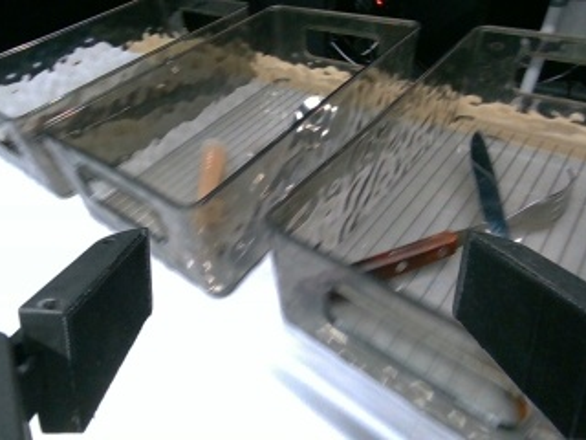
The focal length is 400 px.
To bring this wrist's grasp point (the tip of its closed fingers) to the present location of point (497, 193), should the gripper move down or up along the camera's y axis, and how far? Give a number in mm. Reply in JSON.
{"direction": "up", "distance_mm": 23}

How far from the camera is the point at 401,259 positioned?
8.94 inches

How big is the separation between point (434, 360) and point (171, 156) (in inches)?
10.95

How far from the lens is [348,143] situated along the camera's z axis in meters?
0.218

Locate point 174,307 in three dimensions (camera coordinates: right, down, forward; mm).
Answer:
(-72, 53, 236)

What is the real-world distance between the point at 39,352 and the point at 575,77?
2.087 meters

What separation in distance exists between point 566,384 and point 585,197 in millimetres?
258

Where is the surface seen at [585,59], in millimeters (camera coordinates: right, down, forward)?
(199, -110, 287)

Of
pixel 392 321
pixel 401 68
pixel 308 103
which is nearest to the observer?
pixel 392 321

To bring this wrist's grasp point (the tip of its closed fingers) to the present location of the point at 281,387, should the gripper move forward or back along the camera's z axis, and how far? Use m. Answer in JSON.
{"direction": "forward", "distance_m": 0.086}

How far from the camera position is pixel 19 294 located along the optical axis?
0.826 ft

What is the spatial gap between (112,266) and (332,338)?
0.474 feet

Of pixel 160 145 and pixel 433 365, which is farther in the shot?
pixel 160 145

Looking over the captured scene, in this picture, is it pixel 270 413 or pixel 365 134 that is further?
pixel 365 134

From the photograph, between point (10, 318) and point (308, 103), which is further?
point (308, 103)

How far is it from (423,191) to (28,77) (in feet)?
1.319

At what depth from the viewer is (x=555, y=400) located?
0.074 m

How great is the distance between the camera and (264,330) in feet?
0.728

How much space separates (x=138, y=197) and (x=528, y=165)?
276 mm

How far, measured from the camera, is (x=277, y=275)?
0.637 ft

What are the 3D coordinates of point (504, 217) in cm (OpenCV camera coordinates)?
(13.8, -0.2, 27.2)

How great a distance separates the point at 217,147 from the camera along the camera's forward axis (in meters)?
0.321

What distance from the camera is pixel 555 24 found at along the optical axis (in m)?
1.337

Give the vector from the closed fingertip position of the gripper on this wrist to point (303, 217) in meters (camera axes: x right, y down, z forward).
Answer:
(0.004, -0.008, 0.094)

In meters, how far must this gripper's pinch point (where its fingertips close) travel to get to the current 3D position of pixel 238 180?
0.098

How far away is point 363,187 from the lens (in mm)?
254

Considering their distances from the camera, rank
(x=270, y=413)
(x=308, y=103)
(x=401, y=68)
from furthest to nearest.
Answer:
1. (x=308, y=103)
2. (x=401, y=68)
3. (x=270, y=413)
